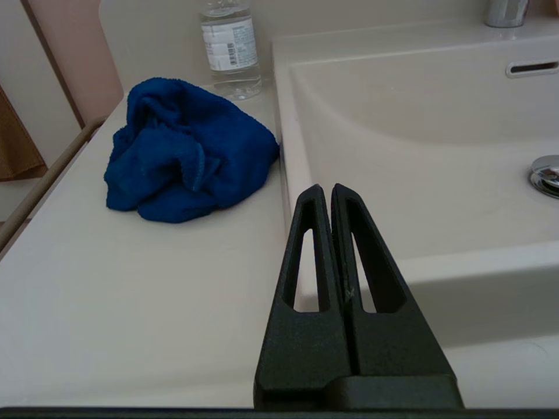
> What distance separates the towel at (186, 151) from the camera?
270 millimetres
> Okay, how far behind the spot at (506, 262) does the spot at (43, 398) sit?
47 millimetres
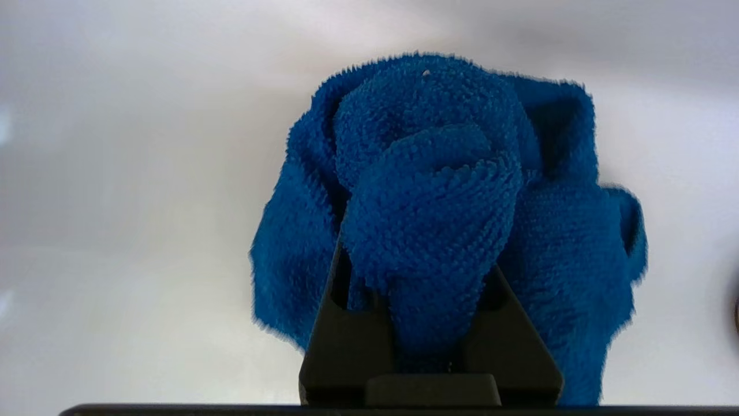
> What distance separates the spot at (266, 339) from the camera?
193 millimetres
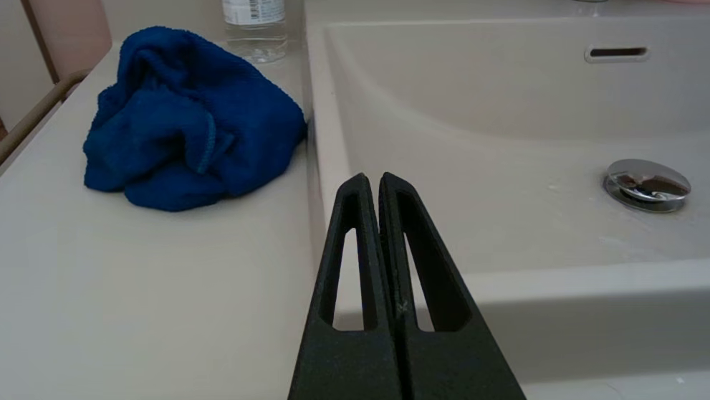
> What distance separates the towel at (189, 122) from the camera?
259 millimetres
